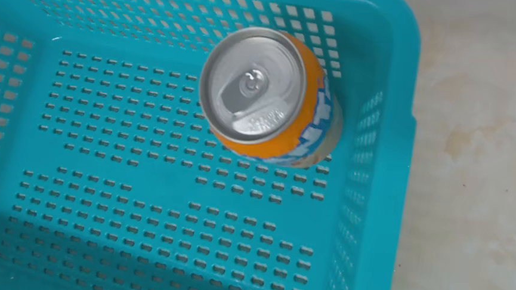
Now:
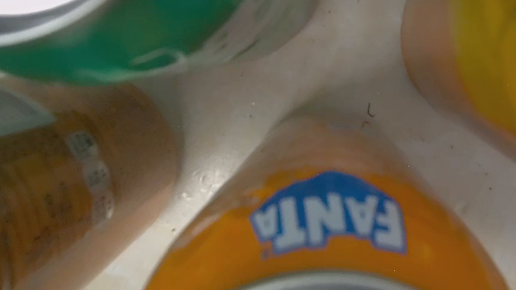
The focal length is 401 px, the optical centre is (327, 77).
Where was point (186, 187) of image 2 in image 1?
out of view
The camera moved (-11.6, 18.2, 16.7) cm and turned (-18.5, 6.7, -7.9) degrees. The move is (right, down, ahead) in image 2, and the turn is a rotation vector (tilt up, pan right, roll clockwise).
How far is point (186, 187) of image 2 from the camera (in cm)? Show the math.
In image 1: out of view, so can't triangulate
Depth by eye ≈ 16.4 cm
